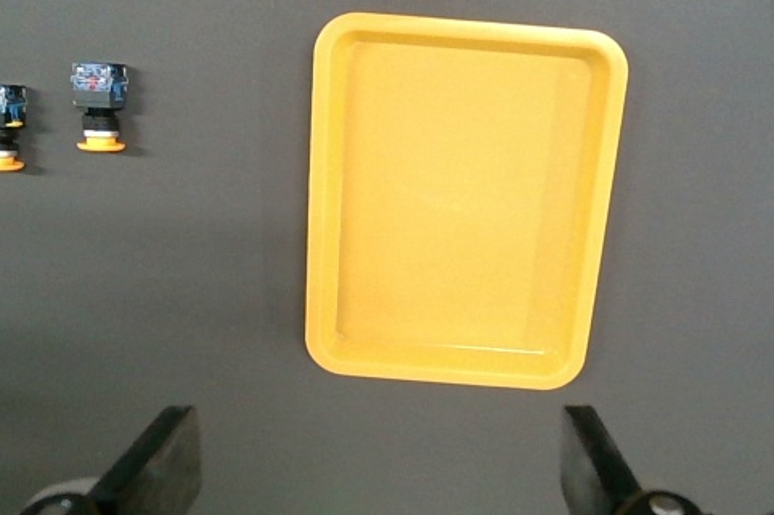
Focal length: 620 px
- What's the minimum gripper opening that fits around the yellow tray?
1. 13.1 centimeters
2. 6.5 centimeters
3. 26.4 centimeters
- 3.
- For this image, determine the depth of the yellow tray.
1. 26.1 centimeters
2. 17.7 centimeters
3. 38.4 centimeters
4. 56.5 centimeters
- 4.
